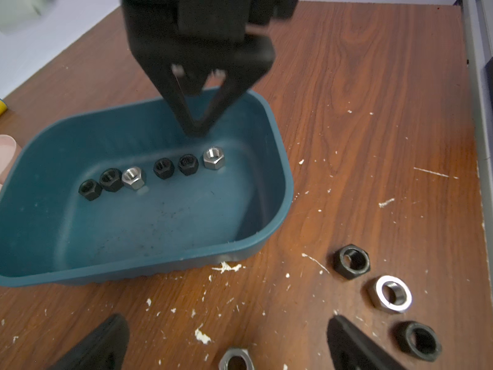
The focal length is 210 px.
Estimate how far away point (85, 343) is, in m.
0.075
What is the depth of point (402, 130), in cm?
24.4
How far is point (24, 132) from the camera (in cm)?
33.7
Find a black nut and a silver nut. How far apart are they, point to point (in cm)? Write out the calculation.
Black nut: pixel (352, 258), depth ≈ 18.1 cm
Silver nut: pixel (395, 305), depth ≈ 16.0 cm
Difference in the image plane ≈ 3.5 cm
Depth difference = 18.1 - 16.0 = 2.1 cm
Total distance = sqrt(difference in the image plane^2 + depth difference^2) = sqrt(3.5^2 + 2.1^2) = 4.1 cm
